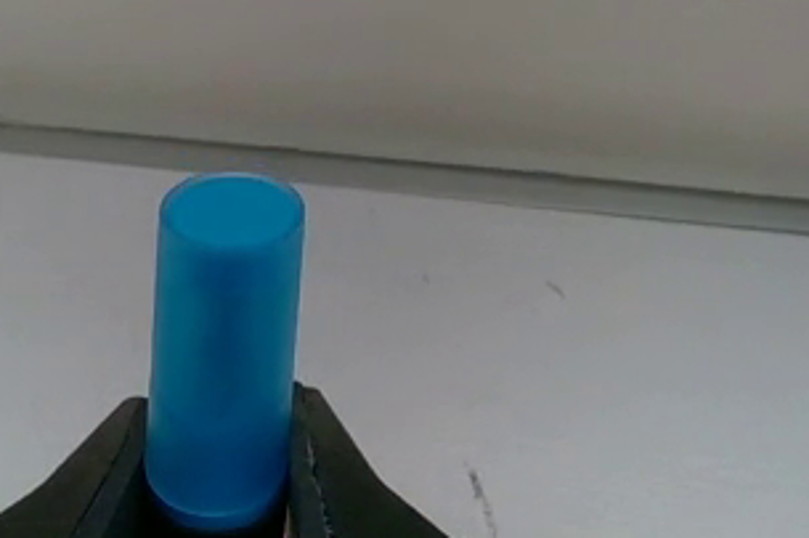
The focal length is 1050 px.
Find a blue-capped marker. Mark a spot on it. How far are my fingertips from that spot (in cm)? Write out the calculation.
Where the fingertips would meet: pixel (225, 416), depth ~ 14.9 cm
Blue-capped marker: pixel (232, 231), depth ~ 10.5 cm
Forward = object depth - fingertip depth = 10.5 - 14.9 = -4.4 cm
Right of the fingertips ~ 0.2 cm
Down from the fingertips ~ -2.4 cm
Straight-line distance = sqrt(forward**2 + right**2 + down**2) = sqrt((-4.4)**2 + 0.2**2 + (-2.4)**2) = 5.0 cm
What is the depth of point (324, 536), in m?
0.09
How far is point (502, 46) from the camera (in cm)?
37.2
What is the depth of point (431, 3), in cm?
36.4
